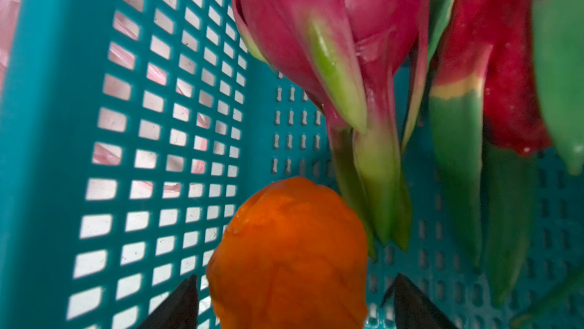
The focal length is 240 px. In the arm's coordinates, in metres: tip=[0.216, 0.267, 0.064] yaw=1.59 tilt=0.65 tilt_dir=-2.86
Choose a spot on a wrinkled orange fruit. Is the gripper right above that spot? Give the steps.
Wrinkled orange fruit: pixel (287, 267)
Where the gripper would land: (294, 288)
Gap right in the picture ≈ 0.001 m
Gap up in the picture ≈ 0.012 m
Picture right, in the arm's axes = (cos(yaw), sin(yaw)) = (cos(1.59), sin(1.59)) = (-0.019, 1.000)
Picture up, in the arm's axes = (-sin(yaw), cos(yaw)) = (-1.000, -0.019)
Move = gap right × picture right + gap up × picture up = 0.001 × (-0.019, 1.000) + 0.012 × (-1.000, -0.019) = (-0.012, 0.001) m
New position = tip + move = (0.216, 0.267) + (-0.012, 0.001) = (0.204, 0.268) m
Distance to move = √((-0.012)² + 0.001²) = 0.012 m
Lined up (within 0.02 m)? 0.012 < 0.02, so yes
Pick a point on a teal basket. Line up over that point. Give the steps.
Teal basket: pixel (149, 126)
Where the gripper would land: (294, 288)
Gap right in the picture ≈ -0.050 m
Gap up in the picture ≈ 0.059 m
Picture right, in the arm's axes = (cos(yaw), sin(yaw)) = (cos(1.59), sin(1.59)) = (-0.019, 1.000)
Picture up, in the arm's axes = (-sin(yaw), cos(yaw)) = (-1.000, -0.019)
Move = gap right × picture right + gap up × picture up = -0.050 × (-0.019, 1.000) + 0.059 × (-1.000, -0.019) = (-0.058, -0.051) m
New position = tip + move = (0.216, 0.267) + (-0.058, -0.051) = (0.158, 0.216) m
Distance to move = √((-0.058)² + (-0.051)²) = 0.077 m
Lined up to begin with (within 0.02 m)? 0.077 ≥ 0.02, so no
